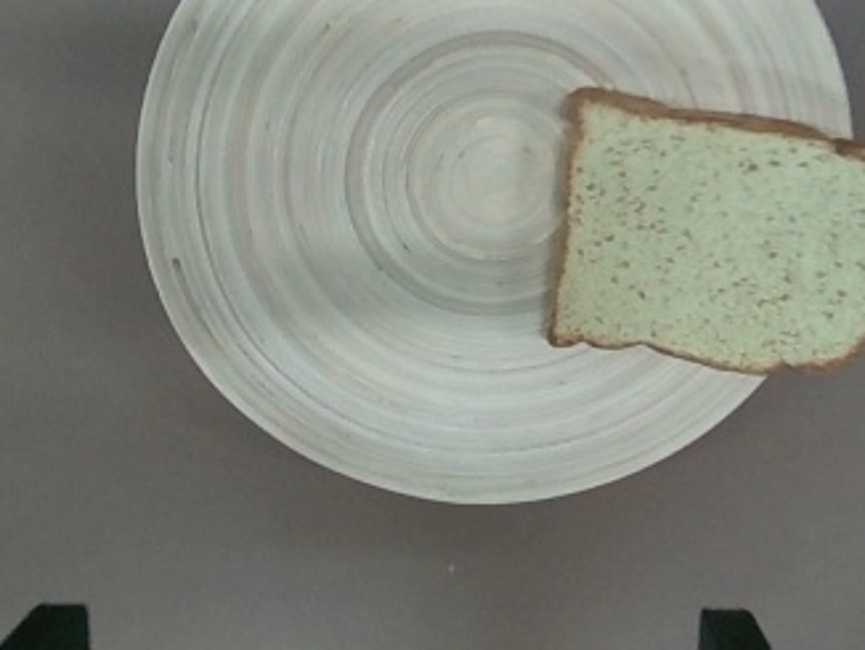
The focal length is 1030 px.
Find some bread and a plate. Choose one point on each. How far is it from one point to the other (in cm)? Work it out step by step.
Bread: at (728, 261), depth ≈ 43.3 cm
Plate: at (378, 309), depth ≈ 47.2 cm
Difference in the image plane ≈ 15.2 cm
Depth difference = 47.2 - 43.3 = 3.9 cm
Straight-line distance = √(difference in the image plane² + depth difference²) = √(15.2² + 3.9²) = 15.7 cm
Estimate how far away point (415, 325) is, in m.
0.477
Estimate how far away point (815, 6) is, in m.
0.445
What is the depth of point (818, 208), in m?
0.417
